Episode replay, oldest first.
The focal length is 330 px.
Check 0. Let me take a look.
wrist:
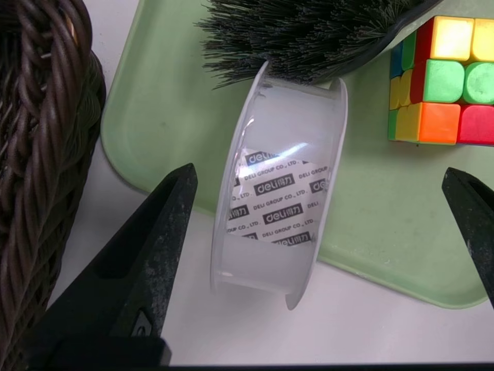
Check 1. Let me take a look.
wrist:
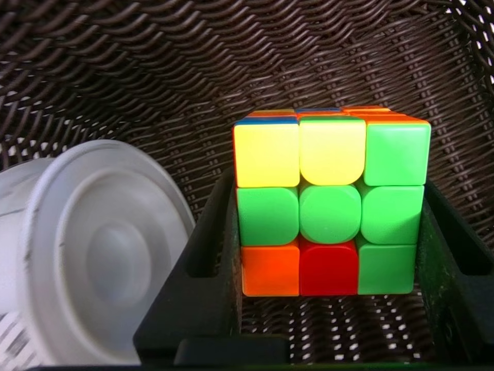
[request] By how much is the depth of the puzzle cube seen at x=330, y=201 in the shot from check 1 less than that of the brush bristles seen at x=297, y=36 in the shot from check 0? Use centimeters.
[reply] 2.9 cm.
